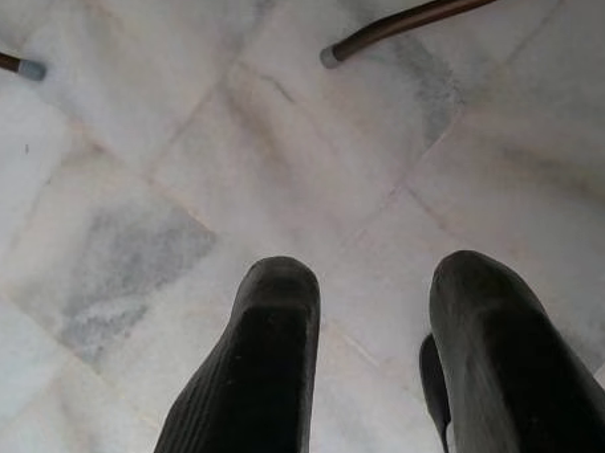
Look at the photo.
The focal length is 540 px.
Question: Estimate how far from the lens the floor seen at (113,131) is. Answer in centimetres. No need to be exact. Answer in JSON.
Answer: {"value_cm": 76}

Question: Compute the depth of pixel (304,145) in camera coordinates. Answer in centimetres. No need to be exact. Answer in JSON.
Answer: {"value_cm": 70}

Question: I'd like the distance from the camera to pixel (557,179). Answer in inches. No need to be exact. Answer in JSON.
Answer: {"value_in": 25}

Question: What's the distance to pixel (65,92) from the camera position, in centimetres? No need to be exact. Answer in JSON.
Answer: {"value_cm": 78}

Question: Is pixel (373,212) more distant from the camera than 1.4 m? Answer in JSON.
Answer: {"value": false}

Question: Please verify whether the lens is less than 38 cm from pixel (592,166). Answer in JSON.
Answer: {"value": false}

